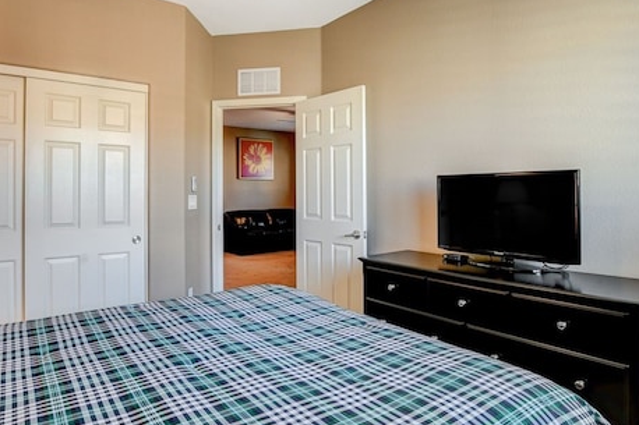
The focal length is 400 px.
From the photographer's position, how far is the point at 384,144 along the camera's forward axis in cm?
320

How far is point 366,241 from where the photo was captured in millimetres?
3074

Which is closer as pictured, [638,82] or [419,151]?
[638,82]

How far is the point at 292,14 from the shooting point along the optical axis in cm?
338

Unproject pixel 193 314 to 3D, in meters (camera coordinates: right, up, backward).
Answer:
(-0.54, -0.43, -1.70)

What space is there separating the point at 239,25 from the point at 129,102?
4.24ft

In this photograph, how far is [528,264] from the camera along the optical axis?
7.72ft

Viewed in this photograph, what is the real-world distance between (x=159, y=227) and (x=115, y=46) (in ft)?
4.73

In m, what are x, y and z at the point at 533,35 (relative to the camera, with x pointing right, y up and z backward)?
(1.23, 1.02, -2.31)

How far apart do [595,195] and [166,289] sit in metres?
2.98

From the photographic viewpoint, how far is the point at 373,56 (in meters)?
3.22

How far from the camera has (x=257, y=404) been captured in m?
0.99

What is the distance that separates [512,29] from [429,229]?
1.37 m

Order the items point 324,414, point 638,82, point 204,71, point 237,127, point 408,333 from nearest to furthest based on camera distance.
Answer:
point 324,414, point 408,333, point 638,82, point 204,71, point 237,127

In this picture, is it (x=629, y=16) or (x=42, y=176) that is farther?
(x=42, y=176)

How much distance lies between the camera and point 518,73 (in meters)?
2.39

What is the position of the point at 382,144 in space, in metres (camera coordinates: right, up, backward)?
(0.50, 0.56, -3.21)

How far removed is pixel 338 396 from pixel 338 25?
3245 millimetres

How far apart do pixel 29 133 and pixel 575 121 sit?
334 cm

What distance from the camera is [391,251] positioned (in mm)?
3178

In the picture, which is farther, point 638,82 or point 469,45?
point 469,45

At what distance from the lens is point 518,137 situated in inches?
95.2

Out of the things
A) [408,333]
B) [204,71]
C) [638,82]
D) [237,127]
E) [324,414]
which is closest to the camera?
[324,414]
